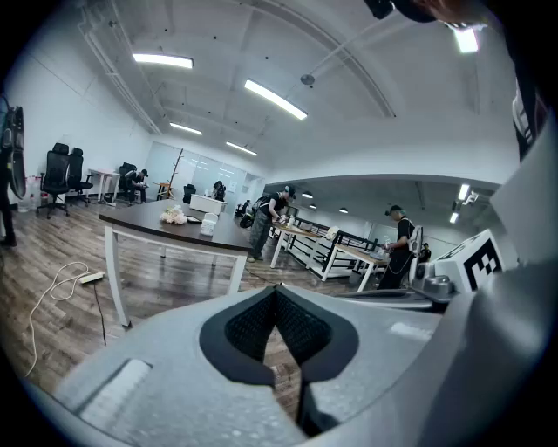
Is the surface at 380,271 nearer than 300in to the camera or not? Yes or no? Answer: yes
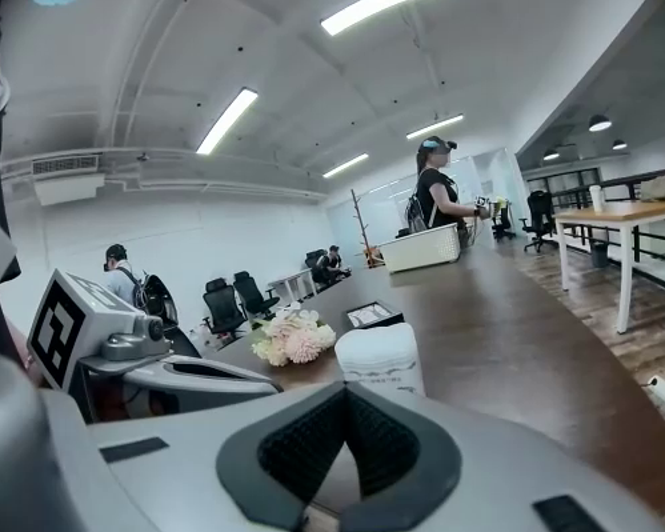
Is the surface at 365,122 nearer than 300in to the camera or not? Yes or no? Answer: yes
